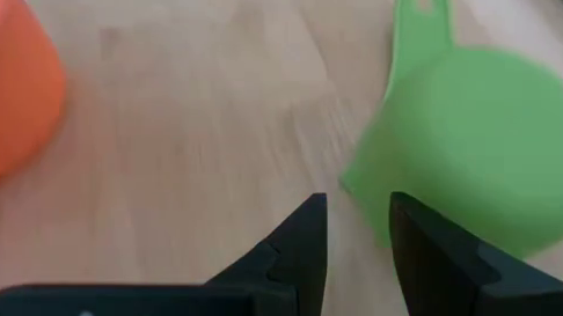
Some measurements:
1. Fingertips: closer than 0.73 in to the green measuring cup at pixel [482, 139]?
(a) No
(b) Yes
a
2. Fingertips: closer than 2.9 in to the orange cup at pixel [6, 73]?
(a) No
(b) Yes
a
